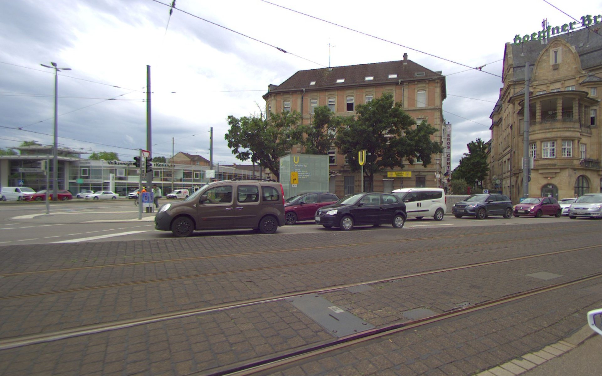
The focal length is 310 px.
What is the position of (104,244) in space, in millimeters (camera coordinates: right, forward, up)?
(-4698, 7311, -1225)

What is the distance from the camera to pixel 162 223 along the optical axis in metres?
9.04

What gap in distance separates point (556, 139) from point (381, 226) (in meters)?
33.5

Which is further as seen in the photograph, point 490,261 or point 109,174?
point 109,174

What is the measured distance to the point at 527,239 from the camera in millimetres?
9381

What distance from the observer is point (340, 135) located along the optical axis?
3371cm

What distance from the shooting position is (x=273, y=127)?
37.6 metres

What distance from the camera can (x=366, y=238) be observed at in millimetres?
9181

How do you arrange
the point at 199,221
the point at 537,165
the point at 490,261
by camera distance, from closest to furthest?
1. the point at 490,261
2. the point at 199,221
3. the point at 537,165

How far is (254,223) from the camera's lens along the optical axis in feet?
33.4

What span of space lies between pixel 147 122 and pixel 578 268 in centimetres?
2104

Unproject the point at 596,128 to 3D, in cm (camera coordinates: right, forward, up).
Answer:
(3495, 3679, 705)

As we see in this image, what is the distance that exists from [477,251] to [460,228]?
15.9 feet

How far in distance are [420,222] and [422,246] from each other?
6.79 meters

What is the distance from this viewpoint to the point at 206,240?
8066 millimetres

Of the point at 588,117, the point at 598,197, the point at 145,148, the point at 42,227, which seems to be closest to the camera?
the point at 42,227

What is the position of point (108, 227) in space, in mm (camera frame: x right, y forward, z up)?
(-6934, 11003, -1271)

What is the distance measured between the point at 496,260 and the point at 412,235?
3651mm

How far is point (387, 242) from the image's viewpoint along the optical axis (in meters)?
8.45

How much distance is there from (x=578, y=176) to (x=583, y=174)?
100 centimetres

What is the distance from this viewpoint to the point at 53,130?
3348 cm

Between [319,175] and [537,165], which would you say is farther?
[537,165]

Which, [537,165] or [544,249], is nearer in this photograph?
[544,249]
